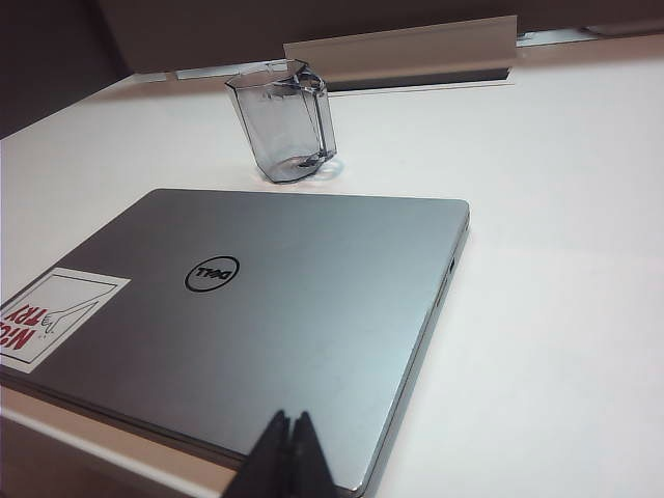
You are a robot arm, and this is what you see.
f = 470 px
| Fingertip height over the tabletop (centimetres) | 13 |
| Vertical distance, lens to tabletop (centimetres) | 21 |
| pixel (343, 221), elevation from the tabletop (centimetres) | 2 |
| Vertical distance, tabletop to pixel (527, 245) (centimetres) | 0 |
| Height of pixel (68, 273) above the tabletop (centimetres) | 2 |
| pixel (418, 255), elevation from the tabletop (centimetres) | 2 |
